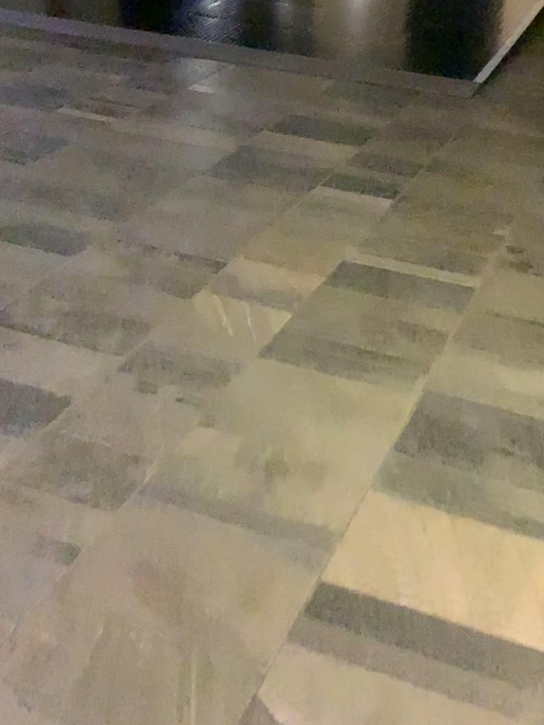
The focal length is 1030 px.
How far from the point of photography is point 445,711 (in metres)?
1.80

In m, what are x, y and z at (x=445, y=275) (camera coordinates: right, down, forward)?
(0.55, -0.28, 3.26)

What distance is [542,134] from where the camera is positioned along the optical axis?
14.6ft

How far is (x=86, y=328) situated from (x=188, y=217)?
32.4 inches

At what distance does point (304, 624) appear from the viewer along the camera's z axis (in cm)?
196

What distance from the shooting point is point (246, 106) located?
15.6 feet

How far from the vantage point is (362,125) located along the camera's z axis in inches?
178

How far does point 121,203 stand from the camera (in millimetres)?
3642

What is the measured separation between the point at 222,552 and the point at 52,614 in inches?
13.8

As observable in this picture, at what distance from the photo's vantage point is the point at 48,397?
8.48ft

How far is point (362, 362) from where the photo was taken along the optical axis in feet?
9.10

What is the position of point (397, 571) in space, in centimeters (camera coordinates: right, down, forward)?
(25, 41, 208)

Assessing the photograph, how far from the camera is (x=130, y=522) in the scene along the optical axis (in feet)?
7.18

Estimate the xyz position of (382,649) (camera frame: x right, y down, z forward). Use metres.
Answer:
(0.20, 0.51, 1.91)

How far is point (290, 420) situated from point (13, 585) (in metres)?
0.79
